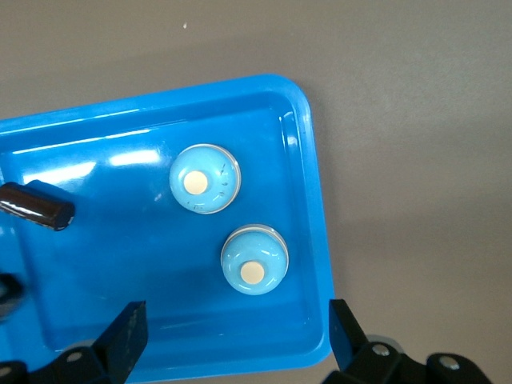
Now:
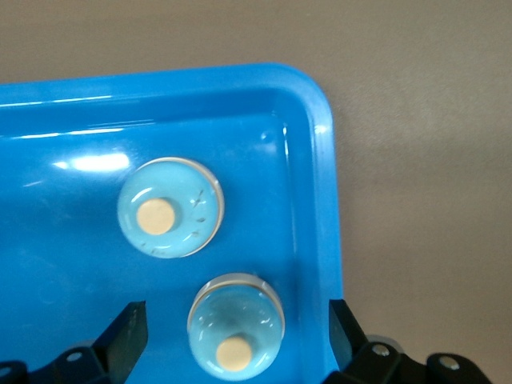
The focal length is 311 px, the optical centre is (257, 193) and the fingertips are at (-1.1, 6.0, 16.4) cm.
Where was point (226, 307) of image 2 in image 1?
[246, 244]
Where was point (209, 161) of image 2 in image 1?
[228, 145]
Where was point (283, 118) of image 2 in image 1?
[278, 110]
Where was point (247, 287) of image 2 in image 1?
[260, 232]
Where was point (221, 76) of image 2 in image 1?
[231, 86]
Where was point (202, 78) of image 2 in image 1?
[217, 88]
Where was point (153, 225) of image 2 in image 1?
[193, 188]
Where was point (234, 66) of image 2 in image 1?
[240, 79]
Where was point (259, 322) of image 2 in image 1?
[270, 255]
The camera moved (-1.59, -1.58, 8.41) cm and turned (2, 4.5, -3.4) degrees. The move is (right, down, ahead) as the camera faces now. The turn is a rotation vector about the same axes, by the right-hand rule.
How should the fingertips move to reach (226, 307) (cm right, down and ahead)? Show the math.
Match in image 1: (246, 244)
Lens distortion: small
With the camera's turn undone = (246, 244) rotated by (-2, -4.5, 3.4) degrees = (218, 254)
Parallax in y = 254 - 307 = -53 px
Pixels from centre = 254 - 193 = 61 px
Depth = (focal length × move down - pixels from centre × move ahead) / parallax = (311 × (-1.58) - 61 × 8.41) / (-53) = (-491.38 - 513.01) / (-53) = -1004.39 / (-53) = 19.0 cm
Right of the camera = (x - centre x) × depth / focal length = (226 - 257) × 19.0 / 311 = -1.9 cm
Down from the camera = (y - centre y) × depth / focal length = (307 - 193) × 19.0 / 311 = 7.0 cm
From the fingertips = (right, down, depth) - fingertips = (-1.9, 7.0, 19.0) - (-1.1, 6.0, 16.4) = (-0.8, 1.0, 2.6) cm
Between the fingers? no
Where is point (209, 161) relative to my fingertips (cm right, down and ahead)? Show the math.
Match in image 1: (228, 145)
Lens distortion: small
With the camera's turn undone = (228, 145) rotated by (-2, -4.5, 3.4) degrees = (206, 153)
Parallax in y = 153 - 161 = -8 px, too small to triangulate
Depth ≈ 20.6 cm
Right of the camera = (x - centre x) × depth / focal length = (209 - 257) × 20.6 / 311 = -3.2 cm
Down from the camera = (y - centre y) × depth / focal length = (161 - 193) × 20.6 / 311 = -2.1 cm
From the fingertips = (right, down, depth) - fingertips = (-3.2, -2.1, 20.6) - (-1.1, 6.0, 16.4) = (-2.1, -8.1, 4.2) cm
Between the fingers? no
